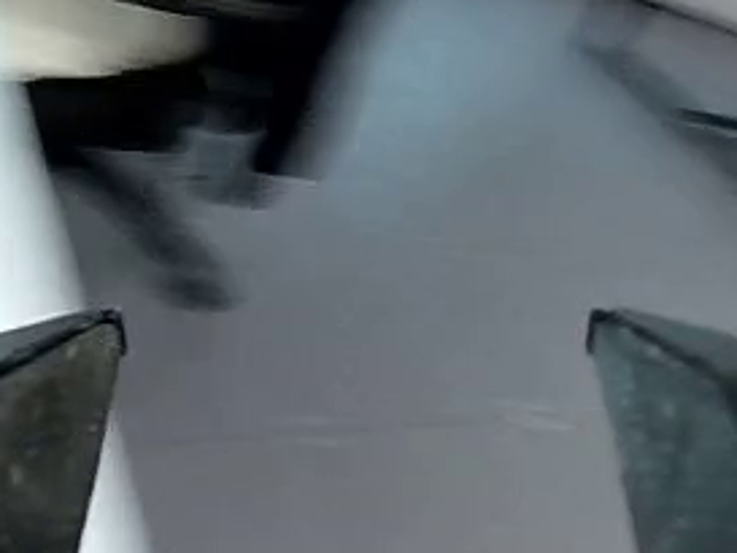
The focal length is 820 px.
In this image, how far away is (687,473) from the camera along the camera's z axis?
0.07 metres

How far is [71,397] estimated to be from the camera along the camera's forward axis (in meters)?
0.09

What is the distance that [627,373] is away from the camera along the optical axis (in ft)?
0.29

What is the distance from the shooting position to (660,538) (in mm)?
78
